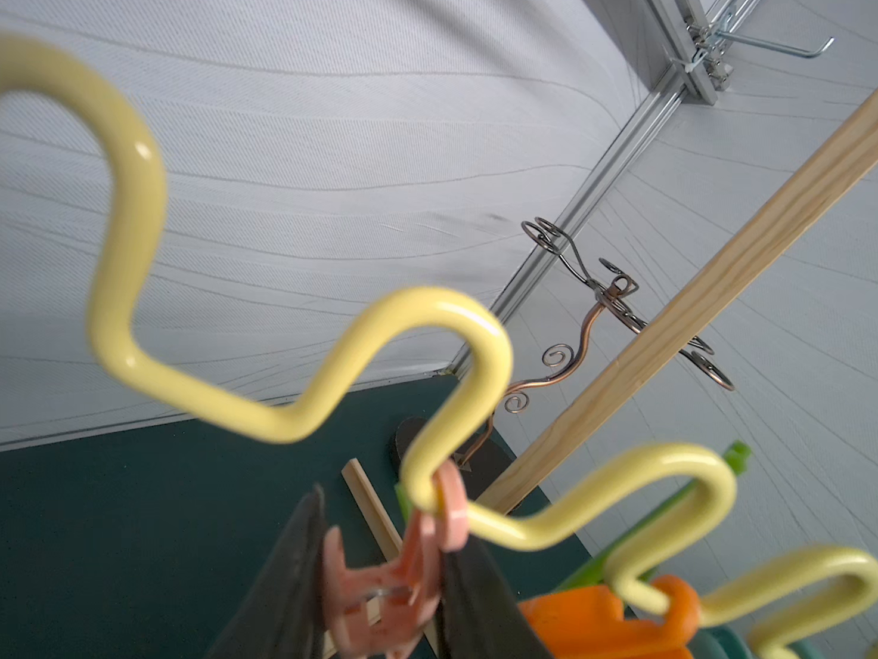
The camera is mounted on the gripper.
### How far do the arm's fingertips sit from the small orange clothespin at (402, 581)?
1.8 cm

